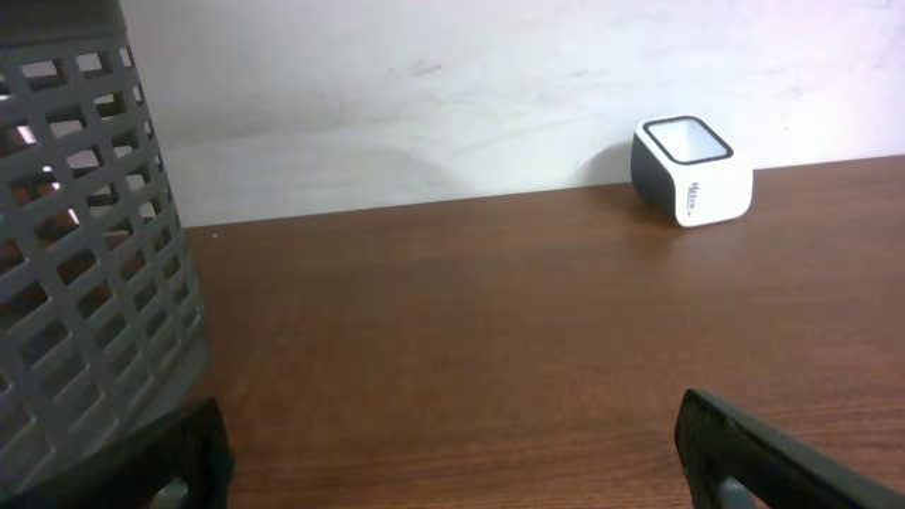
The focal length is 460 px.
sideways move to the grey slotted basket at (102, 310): left: 8 inches
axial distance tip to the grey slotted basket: 6 inches
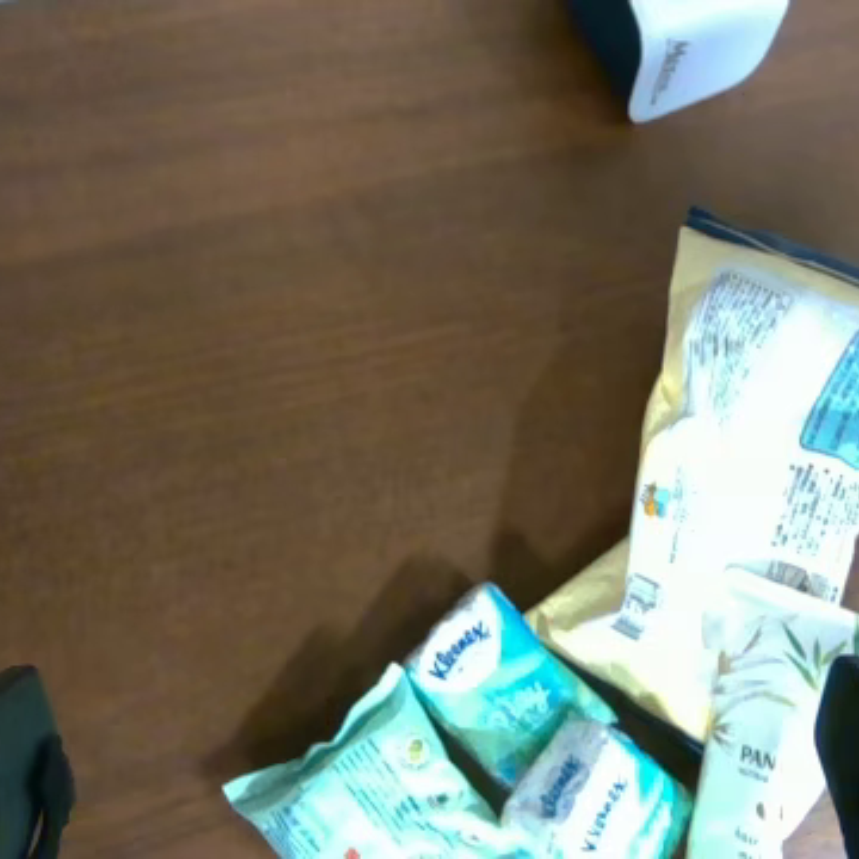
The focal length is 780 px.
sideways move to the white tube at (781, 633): right: 5 inches
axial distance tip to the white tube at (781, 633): 7 inches
